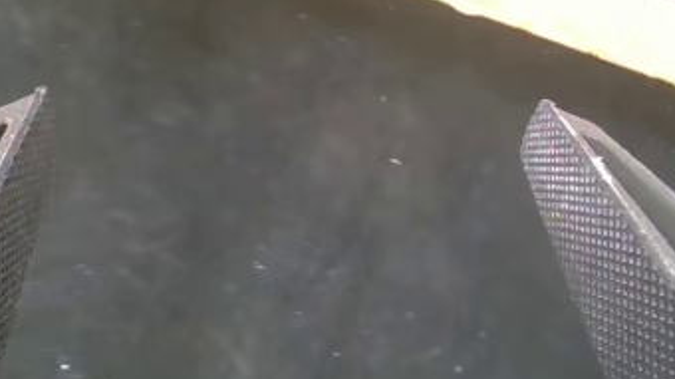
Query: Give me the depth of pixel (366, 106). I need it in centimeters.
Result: I'd say 29.3 centimeters.
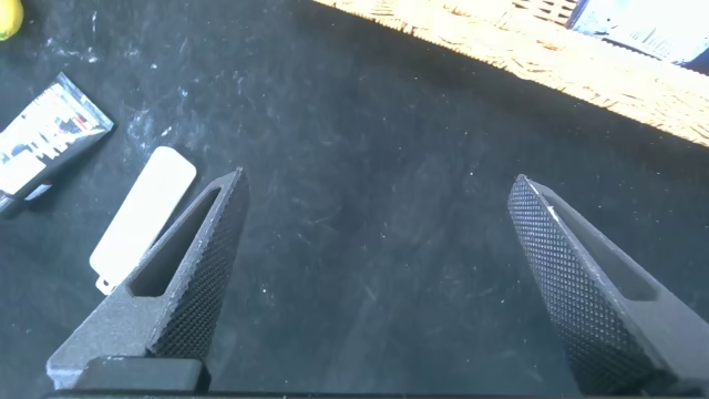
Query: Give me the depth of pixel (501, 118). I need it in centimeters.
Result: I'd say 24.8 centimeters.
